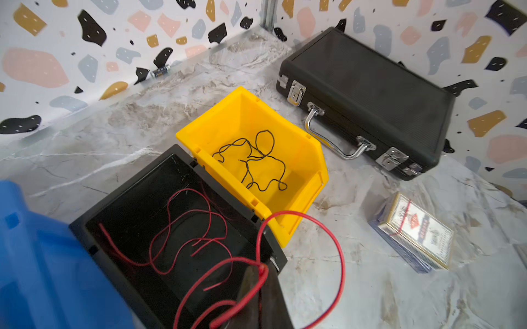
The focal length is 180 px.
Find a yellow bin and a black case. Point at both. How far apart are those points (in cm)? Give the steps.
Yellow bin: at (240, 115), depth ≈ 29.2 cm
Black case: at (379, 103), depth ≈ 31.9 cm
Gap across the image ≈ 24.0 cm
Depth gap = 31.9 − 29.2 = 2.7 cm
Distance = √(gap across the image² + depth gap²) = √(24.0² + 2.7²) = 24.2 cm
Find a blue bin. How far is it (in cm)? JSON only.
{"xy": [57, 291], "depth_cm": 12.8}
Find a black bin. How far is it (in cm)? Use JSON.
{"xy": [130, 213], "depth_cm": 20.9}
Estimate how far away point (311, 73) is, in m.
0.330
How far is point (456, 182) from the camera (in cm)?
35.1
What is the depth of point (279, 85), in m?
0.374
